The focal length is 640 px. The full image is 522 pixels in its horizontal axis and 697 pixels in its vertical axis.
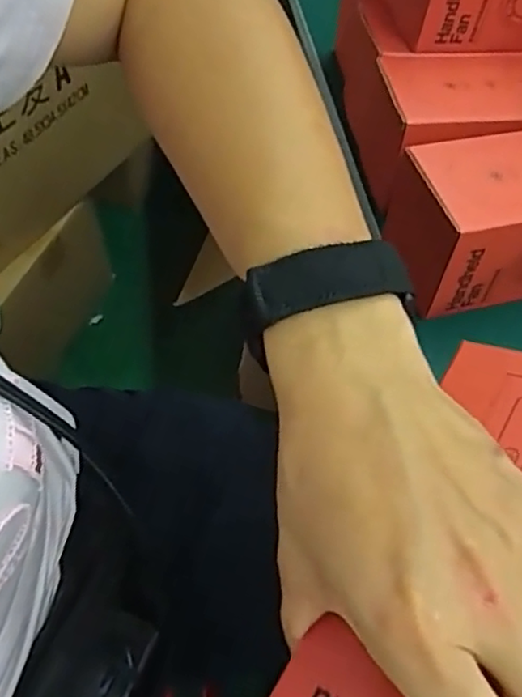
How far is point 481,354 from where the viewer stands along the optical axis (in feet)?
0.946

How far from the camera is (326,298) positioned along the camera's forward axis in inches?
8.43

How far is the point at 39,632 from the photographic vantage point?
0.375 meters

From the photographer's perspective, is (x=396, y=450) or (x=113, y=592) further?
(x=113, y=592)

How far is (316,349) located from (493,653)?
0.101 meters

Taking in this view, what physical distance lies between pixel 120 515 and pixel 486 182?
300 mm

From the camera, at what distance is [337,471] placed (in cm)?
20.0

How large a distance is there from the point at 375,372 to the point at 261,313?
0.044 meters

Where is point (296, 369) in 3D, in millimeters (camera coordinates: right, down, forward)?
(13, 6, 214)

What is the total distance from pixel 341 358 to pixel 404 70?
30.0 centimetres

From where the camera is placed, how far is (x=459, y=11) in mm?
409

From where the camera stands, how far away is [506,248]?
36.2 centimetres

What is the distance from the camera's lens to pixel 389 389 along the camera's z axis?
8.22 inches

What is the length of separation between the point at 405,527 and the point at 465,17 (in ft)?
1.218

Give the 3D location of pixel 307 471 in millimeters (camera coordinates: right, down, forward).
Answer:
(16, 38, 206)

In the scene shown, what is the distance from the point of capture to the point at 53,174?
881 mm

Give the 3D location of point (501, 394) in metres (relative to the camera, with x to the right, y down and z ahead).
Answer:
(0.105, 0.019, 0.271)

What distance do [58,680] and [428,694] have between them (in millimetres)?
238

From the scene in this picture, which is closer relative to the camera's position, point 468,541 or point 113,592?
point 468,541

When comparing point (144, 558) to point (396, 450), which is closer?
point (396, 450)

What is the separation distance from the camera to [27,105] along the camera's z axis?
781 millimetres
